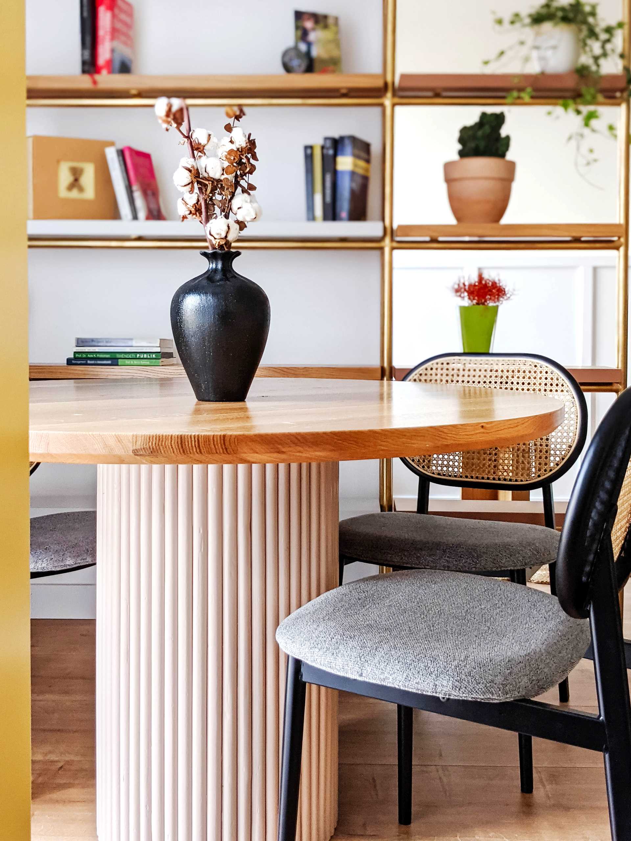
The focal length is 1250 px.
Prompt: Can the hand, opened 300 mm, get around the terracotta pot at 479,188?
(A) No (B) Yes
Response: B

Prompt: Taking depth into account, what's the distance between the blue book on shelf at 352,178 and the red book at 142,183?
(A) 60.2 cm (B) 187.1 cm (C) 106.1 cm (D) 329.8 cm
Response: A

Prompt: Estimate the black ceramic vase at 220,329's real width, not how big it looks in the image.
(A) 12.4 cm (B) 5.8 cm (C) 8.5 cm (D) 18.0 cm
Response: D

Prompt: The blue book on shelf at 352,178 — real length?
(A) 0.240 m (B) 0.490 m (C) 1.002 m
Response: A

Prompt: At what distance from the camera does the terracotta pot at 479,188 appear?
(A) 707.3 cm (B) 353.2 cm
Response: B

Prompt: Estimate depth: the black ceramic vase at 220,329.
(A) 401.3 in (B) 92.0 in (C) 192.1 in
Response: B

